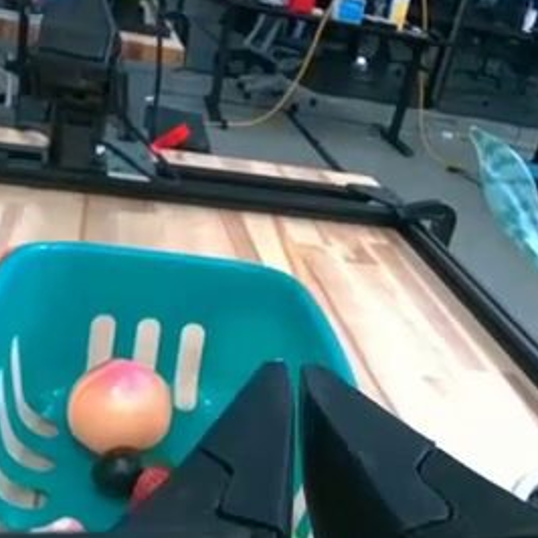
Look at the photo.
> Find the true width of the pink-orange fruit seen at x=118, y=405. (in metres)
0.06 metres wide.
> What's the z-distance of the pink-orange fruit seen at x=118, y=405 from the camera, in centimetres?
About 39 centimetres.
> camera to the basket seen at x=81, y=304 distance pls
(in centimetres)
About 45 centimetres.
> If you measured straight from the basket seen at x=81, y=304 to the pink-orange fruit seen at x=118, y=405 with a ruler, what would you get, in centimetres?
About 9 centimetres, straight-line.
